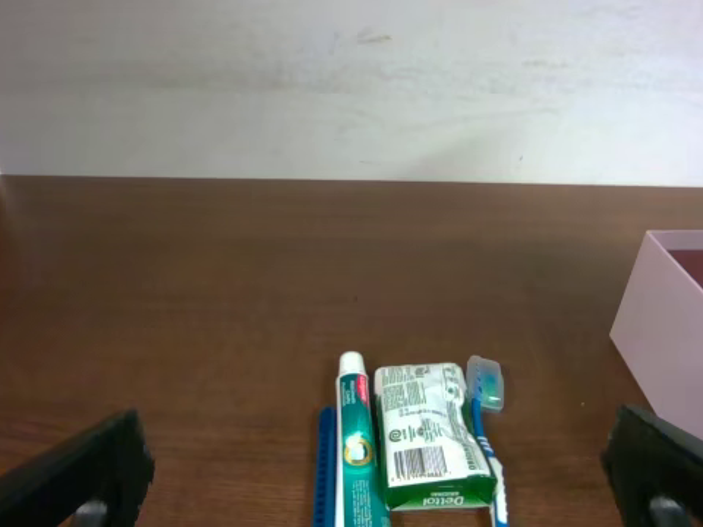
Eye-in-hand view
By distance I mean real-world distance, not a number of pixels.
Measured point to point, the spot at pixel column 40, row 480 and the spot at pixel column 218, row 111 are 23 inches apart.
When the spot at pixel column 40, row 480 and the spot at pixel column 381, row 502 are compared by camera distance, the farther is the spot at pixel column 381, row 502.
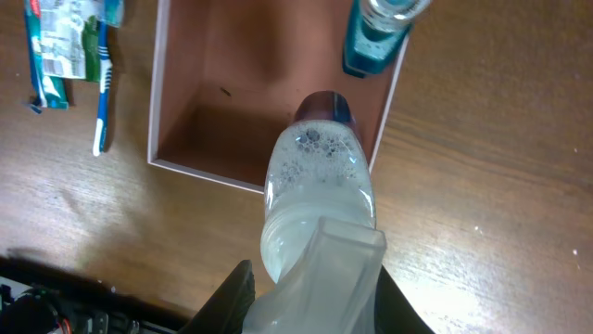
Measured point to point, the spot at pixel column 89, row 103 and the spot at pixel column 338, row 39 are 12 inches apart.
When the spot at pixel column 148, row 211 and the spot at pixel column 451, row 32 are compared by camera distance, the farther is the spot at pixel column 148, row 211.
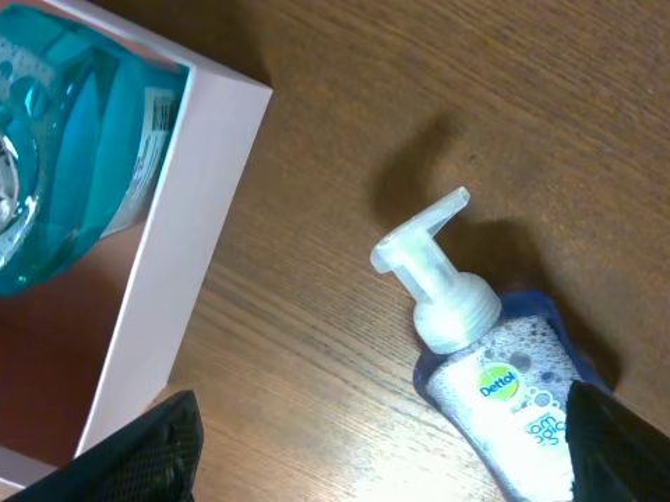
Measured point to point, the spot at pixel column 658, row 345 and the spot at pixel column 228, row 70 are 11 inches apart.
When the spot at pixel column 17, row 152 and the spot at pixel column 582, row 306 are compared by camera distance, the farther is the spot at pixel column 582, row 306.
